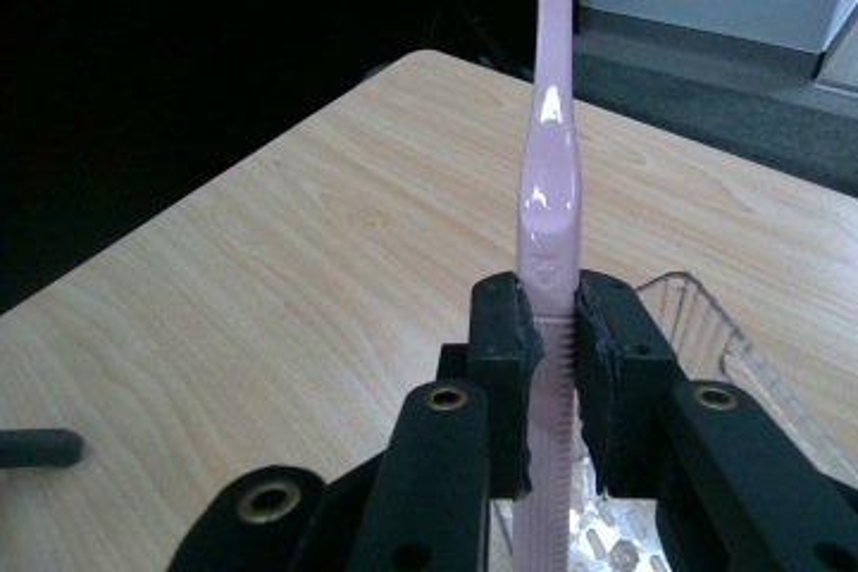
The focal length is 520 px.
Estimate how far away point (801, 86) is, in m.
1.370
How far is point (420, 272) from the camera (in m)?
0.345
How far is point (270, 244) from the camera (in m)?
0.385
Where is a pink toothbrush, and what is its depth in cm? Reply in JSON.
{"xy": [551, 203], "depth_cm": 9.3}
